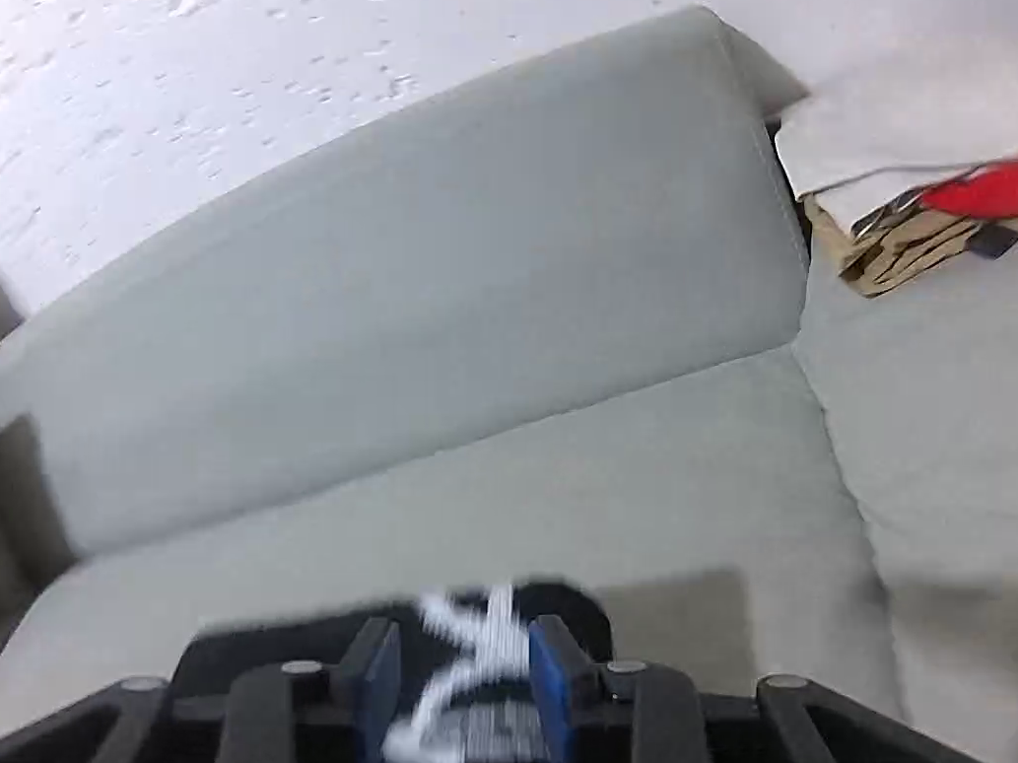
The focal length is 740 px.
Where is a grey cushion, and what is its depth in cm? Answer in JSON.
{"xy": [562, 232], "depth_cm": 49.2}
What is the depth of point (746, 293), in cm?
46.5
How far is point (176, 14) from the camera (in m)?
0.55
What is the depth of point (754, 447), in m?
0.40
